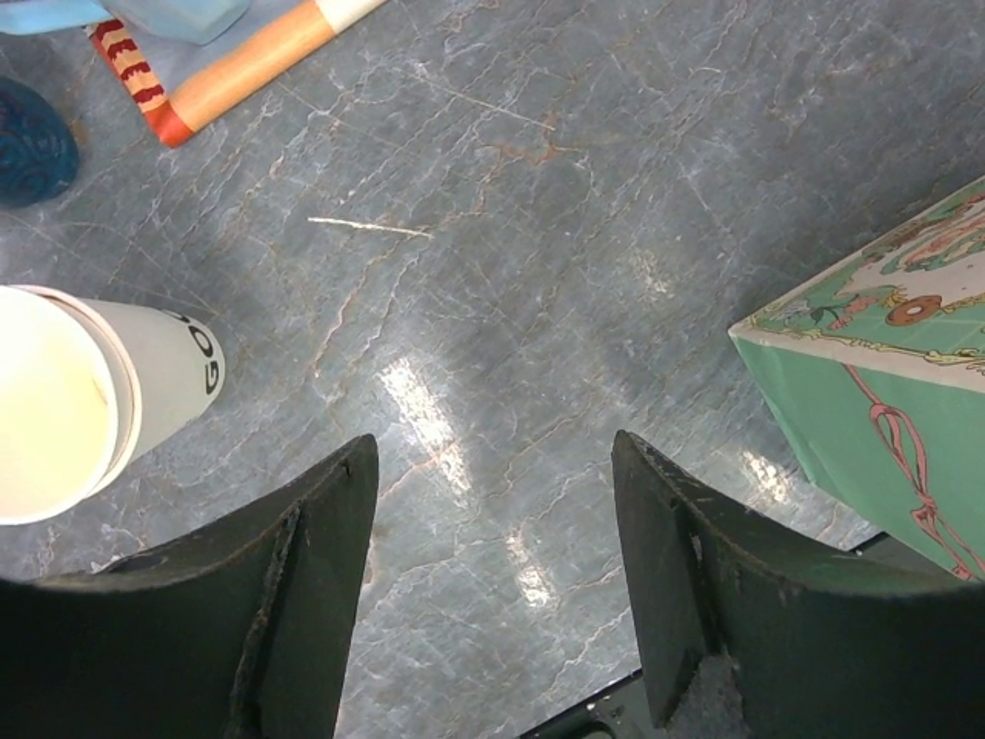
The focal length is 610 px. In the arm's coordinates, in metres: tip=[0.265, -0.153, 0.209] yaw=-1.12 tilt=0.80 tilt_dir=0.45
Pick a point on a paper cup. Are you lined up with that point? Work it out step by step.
Paper cup: pixel (59, 416)
Spot straight below the gripper: (497, 375)
Offset right in the picture ≈ -0.161 m
Offset up in the picture ≈ -0.003 m
Picture right, in the arm's axes = (cos(yaw), sin(yaw)) = (cos(-1.12), sin(-1.12)) = (0.436, -0.900)
Picture up, in the arm's axes = (-sin(yaw), cos(yaw)) = (0.900, 0.436)
Move = offset right * picture right + offset up * picture up = -0.161 * (0.436, -0.900) + (-0.003) * (0.900, 0.436) = (-0.073, 0.144) m
Goal = tip + move = (0.265, -0.153) + (-0.073, 0.144) = (0.192, -0.009) m
Distance to move = sqrt((-0.073)^2 + 0.144^2) = 0.161 m
Lined up (within 0.02 m)? 0.161 >= 0.02, so no
